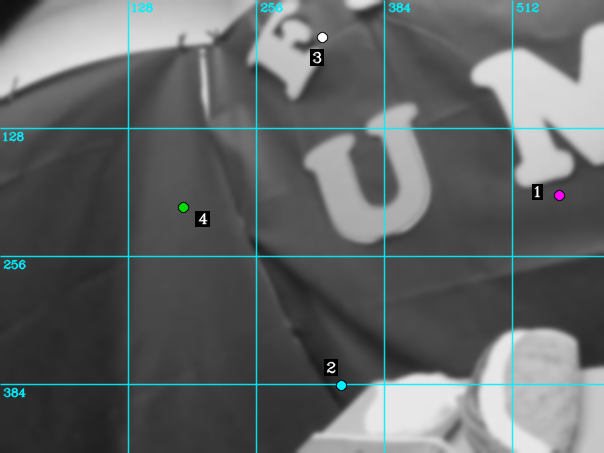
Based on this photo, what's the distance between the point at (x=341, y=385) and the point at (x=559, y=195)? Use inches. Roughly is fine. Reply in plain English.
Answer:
35 inches or so.
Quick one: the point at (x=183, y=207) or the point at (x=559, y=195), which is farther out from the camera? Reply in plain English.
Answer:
The point at (x=183, y=207), I'd say.
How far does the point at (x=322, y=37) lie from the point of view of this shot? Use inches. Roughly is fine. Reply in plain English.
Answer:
36 inches from the camera.
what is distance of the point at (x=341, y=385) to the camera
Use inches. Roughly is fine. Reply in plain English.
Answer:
41 inches.
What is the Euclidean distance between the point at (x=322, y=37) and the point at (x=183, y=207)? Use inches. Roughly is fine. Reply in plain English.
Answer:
approx 25 inches
